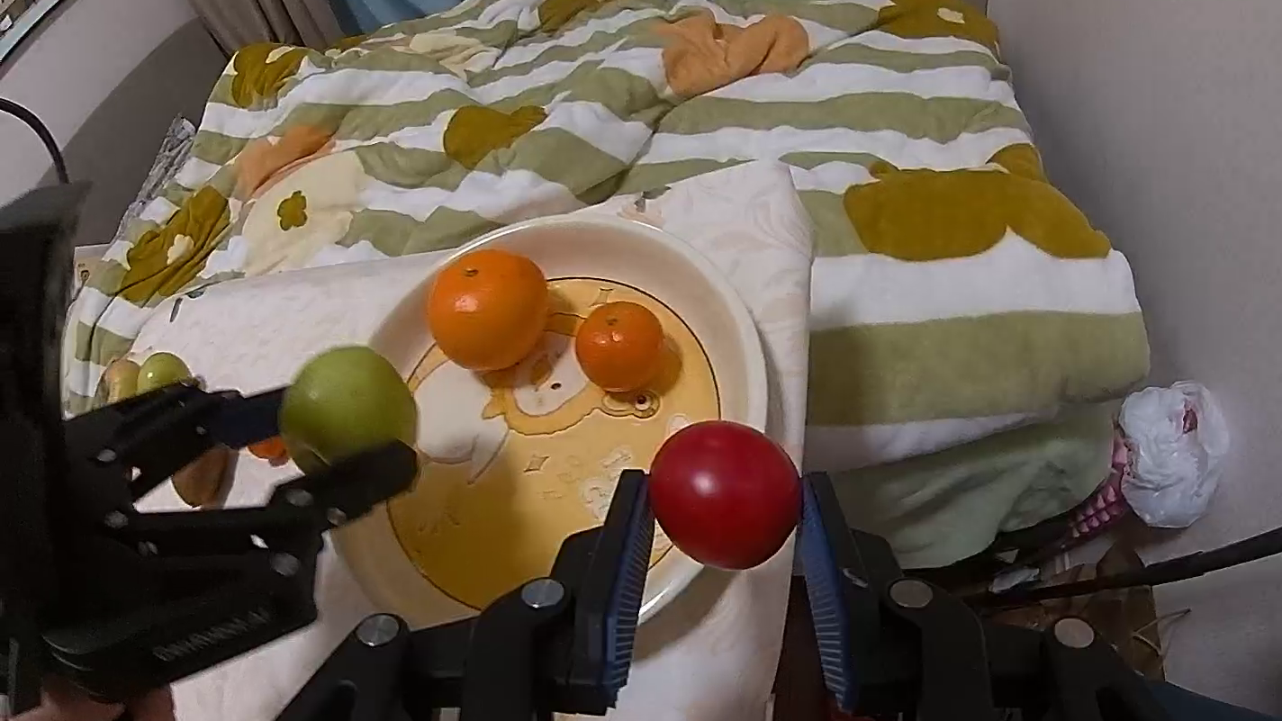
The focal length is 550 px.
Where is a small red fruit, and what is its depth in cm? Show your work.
Location: (722, 483)
Edges: (661, 446), (785, 539)
Size in pixels = √((785 − 661)² + (539 − 446)²) = 155 px
True size ≈ 3.3 cm
Depth = focal length × true size / size in pixels = 550 × 3.3 / 155 = 11.7 cm
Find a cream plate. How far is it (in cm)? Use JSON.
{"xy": [528, 447], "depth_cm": 22.5}
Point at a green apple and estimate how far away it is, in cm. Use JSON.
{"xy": [347, 402], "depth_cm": 14.6}
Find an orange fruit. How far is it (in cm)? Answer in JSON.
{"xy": [487, 309], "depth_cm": 21.7}
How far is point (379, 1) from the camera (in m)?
1.15
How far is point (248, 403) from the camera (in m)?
0.14
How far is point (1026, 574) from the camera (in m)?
0.72
